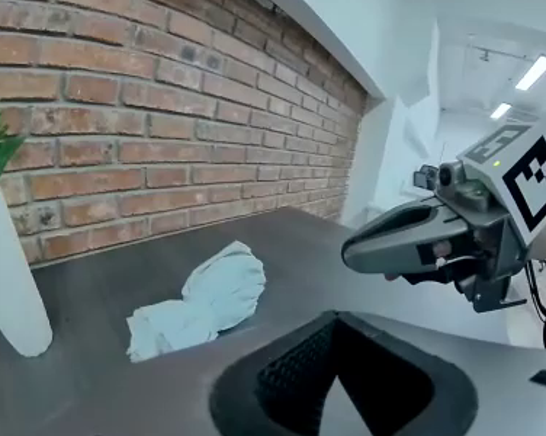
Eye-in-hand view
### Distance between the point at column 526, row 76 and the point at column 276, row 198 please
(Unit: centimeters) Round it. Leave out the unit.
415

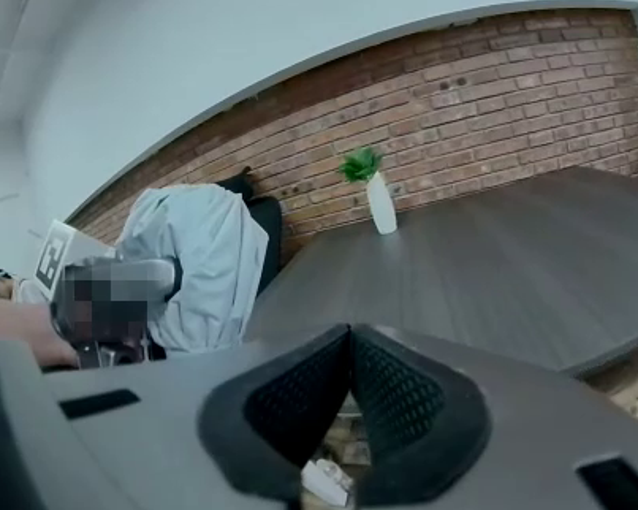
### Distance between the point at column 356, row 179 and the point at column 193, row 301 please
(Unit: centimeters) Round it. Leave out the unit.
66

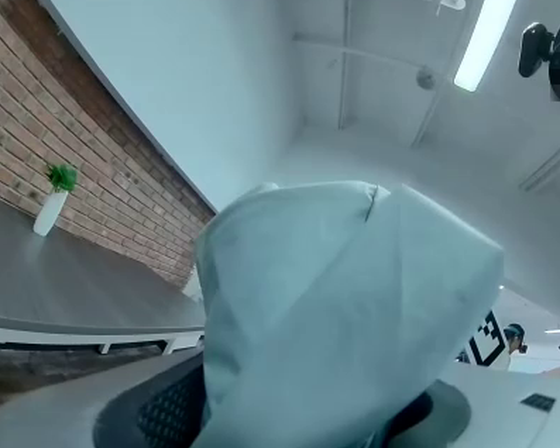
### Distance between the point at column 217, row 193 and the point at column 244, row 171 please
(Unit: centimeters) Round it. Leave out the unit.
38

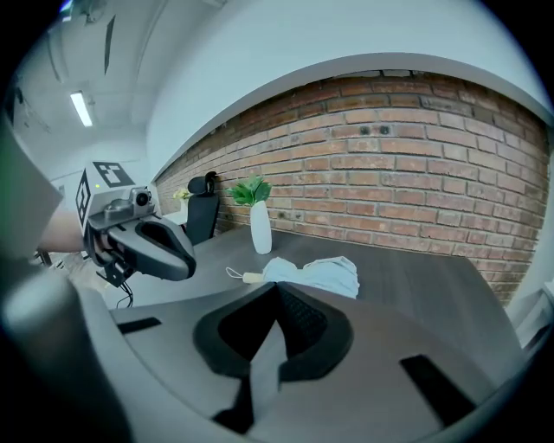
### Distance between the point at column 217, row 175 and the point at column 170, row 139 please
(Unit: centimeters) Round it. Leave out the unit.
88

